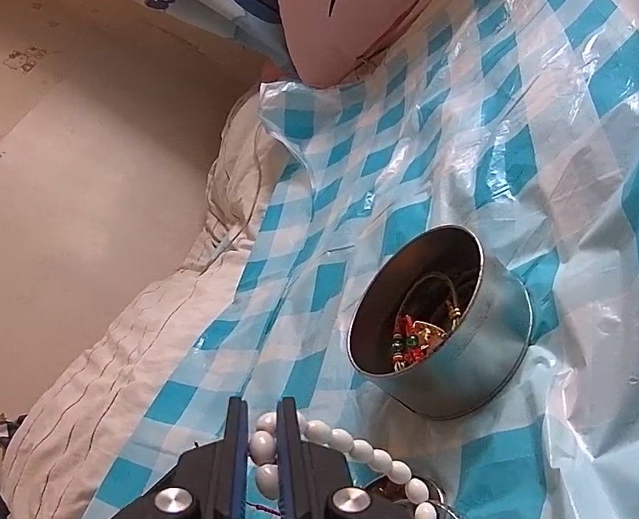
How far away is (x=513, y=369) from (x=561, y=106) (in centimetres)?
18.0

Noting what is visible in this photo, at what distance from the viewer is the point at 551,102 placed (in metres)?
0.281

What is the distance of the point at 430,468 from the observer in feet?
0.699

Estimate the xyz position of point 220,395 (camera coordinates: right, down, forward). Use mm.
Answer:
(-108, 148, 475)

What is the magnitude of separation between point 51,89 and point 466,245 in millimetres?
1180

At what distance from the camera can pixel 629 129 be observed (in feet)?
0.632

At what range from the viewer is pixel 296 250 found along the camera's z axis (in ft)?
2.049

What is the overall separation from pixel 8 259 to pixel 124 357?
17.22 inches

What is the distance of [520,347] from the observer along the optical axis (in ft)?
0.700

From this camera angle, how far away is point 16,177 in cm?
86.9

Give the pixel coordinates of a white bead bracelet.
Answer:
[364, 458]

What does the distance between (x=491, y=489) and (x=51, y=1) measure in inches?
64.38

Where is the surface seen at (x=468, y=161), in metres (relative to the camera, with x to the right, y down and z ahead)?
(0.120, -0.079, 0.346)

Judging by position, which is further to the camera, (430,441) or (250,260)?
(250,260)

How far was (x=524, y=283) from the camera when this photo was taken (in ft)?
0.796

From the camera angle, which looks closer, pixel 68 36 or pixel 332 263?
pixel 332 263

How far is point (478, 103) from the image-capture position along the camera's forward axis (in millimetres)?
407

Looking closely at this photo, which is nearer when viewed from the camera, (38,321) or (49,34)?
(38,321)
